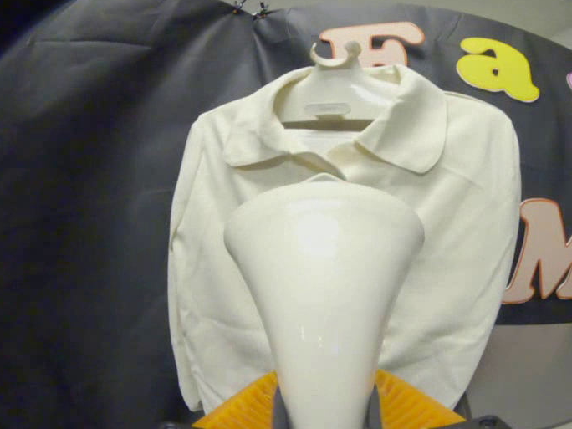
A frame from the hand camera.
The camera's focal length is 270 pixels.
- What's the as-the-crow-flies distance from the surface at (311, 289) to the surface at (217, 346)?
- 254 mm
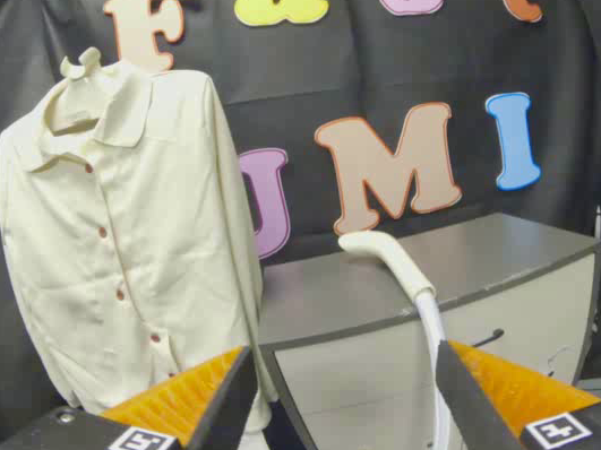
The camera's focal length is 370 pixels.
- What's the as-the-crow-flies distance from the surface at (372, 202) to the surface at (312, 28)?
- 501 mm
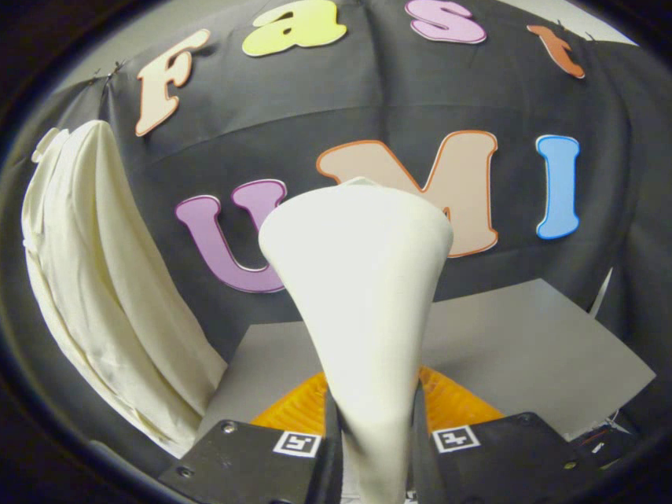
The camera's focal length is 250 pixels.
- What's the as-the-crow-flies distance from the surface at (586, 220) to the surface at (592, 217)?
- 24 mm
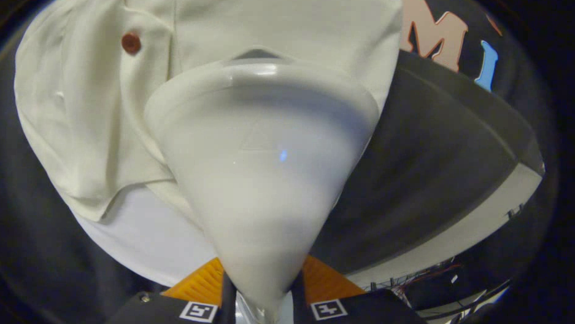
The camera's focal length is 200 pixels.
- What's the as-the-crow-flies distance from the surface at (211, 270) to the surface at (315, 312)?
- 74 mm
